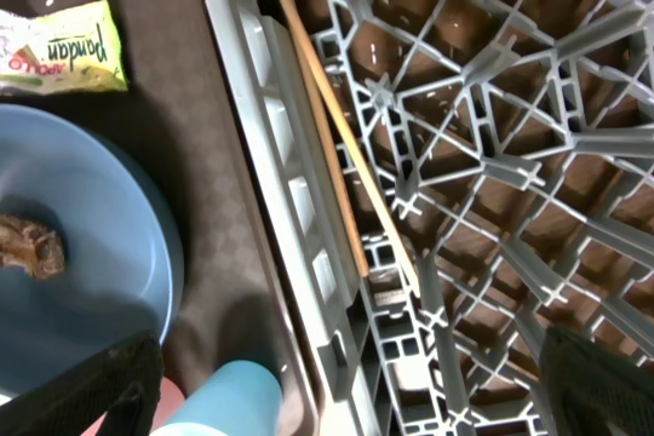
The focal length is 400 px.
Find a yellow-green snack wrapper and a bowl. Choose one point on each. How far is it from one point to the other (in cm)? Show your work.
Yellow-green snack wrapper: at (66, 59), depth ≈ 26.7 cm
Bowl: at (52, 176), depth ≈ 28.8 cm
Difference in the image plane ≈ 8.2 cm
Depth difference = 28.8 - 26.7 = 2.1 cm
Distance = sqrt(difference in the image plane^2 + depth difference^2) = sqrt(8.2^2 + 2.1^2) = 8.5 cm
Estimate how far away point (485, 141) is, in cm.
23.8
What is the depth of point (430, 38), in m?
0.235
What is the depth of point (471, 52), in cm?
23.6
